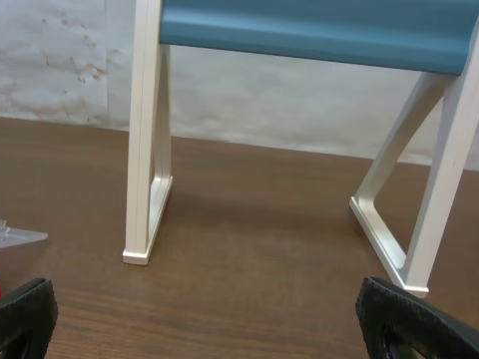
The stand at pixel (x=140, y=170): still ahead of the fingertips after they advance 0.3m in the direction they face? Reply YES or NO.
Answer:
NO.
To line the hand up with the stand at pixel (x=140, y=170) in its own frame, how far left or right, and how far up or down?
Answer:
0.067m to the left, then 0.063m down.
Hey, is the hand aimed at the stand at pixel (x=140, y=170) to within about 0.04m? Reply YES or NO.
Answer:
NO.
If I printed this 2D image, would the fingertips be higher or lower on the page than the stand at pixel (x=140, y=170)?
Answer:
Lower.
